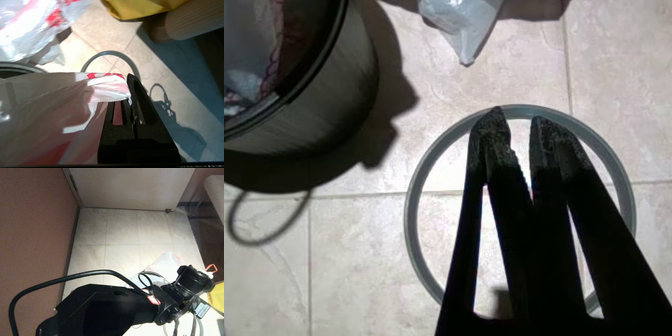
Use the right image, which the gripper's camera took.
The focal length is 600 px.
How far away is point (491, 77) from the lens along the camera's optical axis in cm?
67.3

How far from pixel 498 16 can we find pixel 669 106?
218 mm

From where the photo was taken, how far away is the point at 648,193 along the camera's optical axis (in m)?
0.645

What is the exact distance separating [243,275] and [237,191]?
0.307 feet

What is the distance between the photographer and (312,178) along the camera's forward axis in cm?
68.0

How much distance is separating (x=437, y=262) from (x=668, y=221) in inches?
10.06

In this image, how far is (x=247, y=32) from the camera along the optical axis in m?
0.344

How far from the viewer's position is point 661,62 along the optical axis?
2.157 ft

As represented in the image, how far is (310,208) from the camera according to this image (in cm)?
67.5

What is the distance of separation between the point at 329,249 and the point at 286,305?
0.075 m

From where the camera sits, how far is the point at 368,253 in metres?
0.661

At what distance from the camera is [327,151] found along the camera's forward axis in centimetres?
66.2

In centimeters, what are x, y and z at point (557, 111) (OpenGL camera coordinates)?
(12.3, 6.4, -66.1)

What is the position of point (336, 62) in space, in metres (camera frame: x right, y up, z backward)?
(-0.080, 0.077, -0.437)

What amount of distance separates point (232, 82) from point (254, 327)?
0.372 metres

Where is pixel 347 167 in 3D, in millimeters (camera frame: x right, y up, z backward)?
(-112, 2, -679)

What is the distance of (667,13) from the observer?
2.169ft
